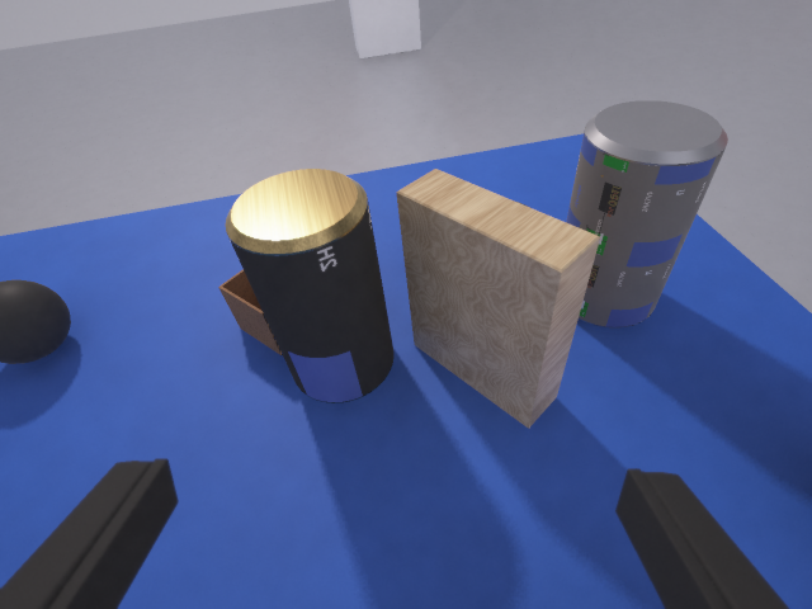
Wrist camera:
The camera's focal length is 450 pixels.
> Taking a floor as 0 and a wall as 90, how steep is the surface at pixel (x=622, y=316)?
90 degrees
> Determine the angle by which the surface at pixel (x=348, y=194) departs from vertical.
90 degrees
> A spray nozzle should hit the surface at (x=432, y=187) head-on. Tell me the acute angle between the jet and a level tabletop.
90 degrees
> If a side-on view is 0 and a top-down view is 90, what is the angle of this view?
45 degrees
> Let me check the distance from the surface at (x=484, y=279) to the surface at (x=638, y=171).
9.2cm
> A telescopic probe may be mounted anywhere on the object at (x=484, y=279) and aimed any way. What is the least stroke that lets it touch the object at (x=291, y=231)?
1.4cm
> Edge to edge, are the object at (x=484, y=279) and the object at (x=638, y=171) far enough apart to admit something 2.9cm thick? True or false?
true
